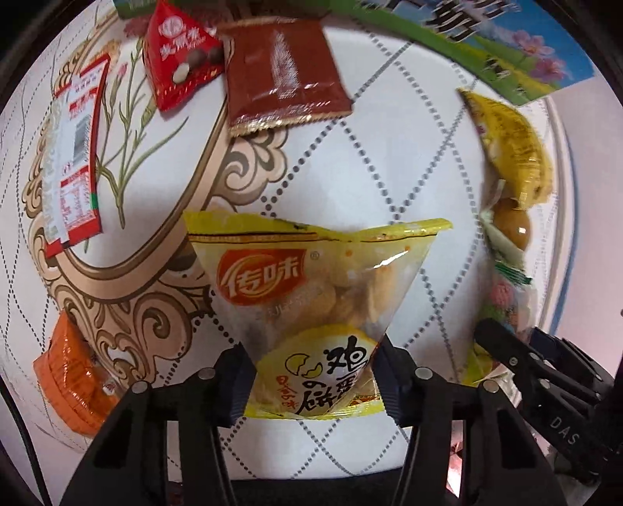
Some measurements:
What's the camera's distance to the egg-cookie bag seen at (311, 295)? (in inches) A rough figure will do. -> 3 in
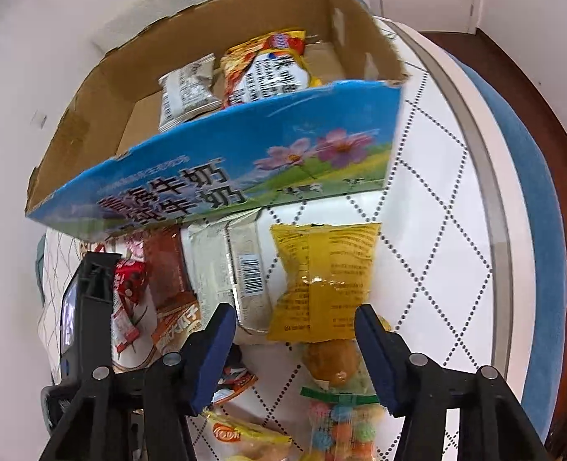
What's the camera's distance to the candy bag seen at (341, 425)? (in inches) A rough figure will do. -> 5 in
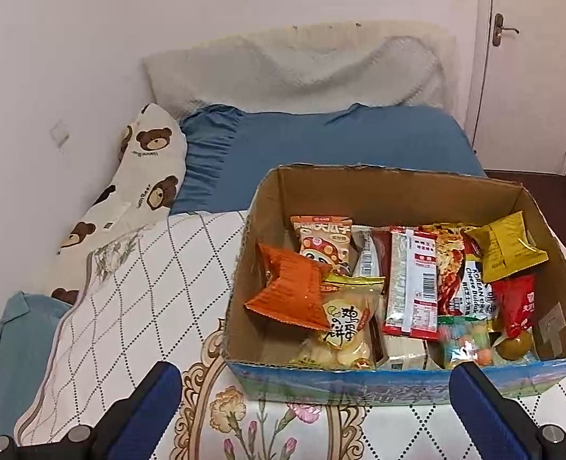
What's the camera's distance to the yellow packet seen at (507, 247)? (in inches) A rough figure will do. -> 12 in
